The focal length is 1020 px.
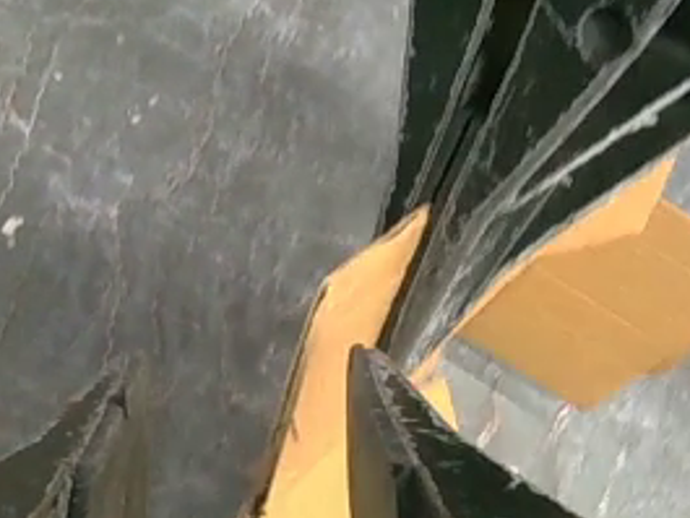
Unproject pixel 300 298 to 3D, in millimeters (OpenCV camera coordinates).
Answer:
(-17, 14, 380)

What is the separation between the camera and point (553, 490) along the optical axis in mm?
393

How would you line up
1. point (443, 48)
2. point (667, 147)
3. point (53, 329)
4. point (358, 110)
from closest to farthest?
point (443, 48) < point (667, 147) < point (53, 329) < point (358, 110)

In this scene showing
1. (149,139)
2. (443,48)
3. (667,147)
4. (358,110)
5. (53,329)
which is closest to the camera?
(443,48)

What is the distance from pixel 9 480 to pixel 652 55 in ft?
0.411

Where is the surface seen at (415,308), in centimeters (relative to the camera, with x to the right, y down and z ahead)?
(1.2, 0.9, 18.7)

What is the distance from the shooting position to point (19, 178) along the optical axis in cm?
35.5

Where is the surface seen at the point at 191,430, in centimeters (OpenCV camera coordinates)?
(-5.3, 5.9, 34.8)

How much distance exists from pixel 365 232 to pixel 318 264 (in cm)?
2.5

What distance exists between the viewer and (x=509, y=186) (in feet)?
0.554

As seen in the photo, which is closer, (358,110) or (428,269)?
(428,269)

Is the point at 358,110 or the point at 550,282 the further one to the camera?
the point at 358,110

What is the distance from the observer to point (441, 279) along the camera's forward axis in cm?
18.2

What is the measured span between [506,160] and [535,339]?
0.734 ft

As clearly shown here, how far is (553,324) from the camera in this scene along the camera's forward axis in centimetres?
37.0

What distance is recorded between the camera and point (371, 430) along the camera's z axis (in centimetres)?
12.5

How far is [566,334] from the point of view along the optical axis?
371 millimetres

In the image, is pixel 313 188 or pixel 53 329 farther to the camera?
pixel 313 188

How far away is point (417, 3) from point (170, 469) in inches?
8.63

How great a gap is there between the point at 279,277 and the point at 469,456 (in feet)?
0.905

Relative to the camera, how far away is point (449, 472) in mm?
101

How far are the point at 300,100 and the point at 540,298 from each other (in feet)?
0.411

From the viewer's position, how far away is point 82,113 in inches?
14.65
